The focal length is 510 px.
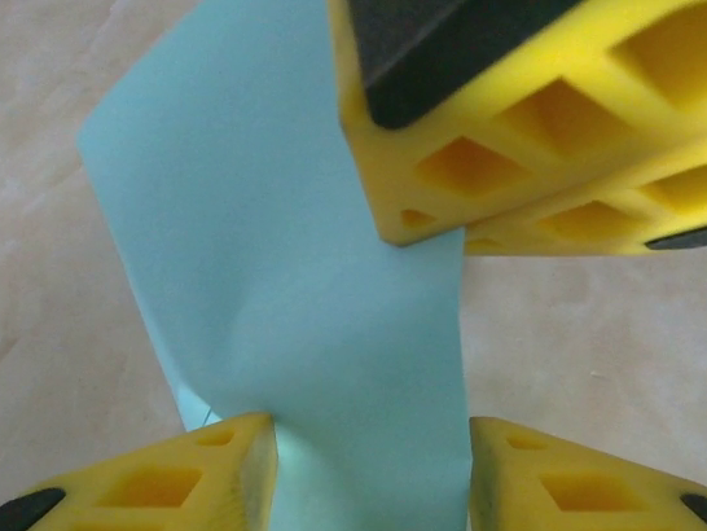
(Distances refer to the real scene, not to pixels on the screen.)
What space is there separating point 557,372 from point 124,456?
8.5cm

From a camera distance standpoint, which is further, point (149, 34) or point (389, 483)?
point (149, 34)

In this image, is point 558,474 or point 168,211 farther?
point 168,211

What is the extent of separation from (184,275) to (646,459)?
0.110 meters

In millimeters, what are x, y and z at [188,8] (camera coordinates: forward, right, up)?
(180, -59, 92)

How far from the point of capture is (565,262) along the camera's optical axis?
11.8cm

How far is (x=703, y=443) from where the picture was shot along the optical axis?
9.9 cm

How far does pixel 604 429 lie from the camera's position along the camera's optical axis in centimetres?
10.3

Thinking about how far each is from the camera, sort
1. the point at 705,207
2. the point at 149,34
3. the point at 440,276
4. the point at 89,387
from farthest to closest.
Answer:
the point at 149,34 → the point at 89,387 → the point at 440,276 → the point at 705,207

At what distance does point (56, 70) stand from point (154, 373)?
122 millimetres

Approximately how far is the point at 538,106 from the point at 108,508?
66 millimetres

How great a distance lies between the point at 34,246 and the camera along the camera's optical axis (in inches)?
5.89

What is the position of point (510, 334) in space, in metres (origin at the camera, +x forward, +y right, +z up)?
(0.114, 0.036, -0.016)

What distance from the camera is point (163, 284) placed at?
5.18 inches

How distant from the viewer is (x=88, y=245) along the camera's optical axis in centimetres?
14.6

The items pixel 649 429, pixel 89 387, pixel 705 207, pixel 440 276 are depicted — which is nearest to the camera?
pixel 705 207

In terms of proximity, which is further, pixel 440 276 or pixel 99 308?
pixel 99 308

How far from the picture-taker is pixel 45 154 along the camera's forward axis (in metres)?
0.163

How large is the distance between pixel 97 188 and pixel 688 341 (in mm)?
160

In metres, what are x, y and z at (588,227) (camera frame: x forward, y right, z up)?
(0.064, 0.030, 0.005)

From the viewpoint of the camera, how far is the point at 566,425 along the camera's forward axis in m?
0.105

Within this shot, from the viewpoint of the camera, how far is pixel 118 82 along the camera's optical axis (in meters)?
0.160

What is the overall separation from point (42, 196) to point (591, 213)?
0.157 meters
